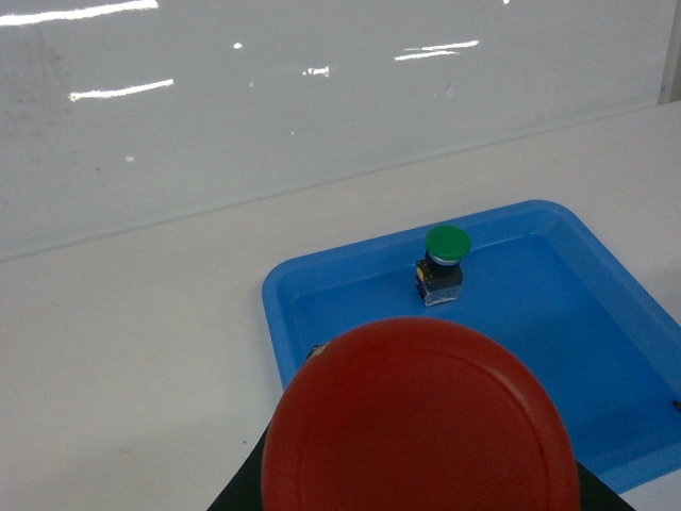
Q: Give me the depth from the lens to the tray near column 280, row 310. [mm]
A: 370mm.
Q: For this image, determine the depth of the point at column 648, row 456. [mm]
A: Its depth is about 291mm.
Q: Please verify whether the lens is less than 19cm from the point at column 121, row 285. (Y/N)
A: N.
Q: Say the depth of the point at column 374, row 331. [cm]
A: 7.5cm or so.
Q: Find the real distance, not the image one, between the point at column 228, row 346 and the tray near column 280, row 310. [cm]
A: Roughly 6.3cm.
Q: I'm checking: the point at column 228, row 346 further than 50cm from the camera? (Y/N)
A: N.
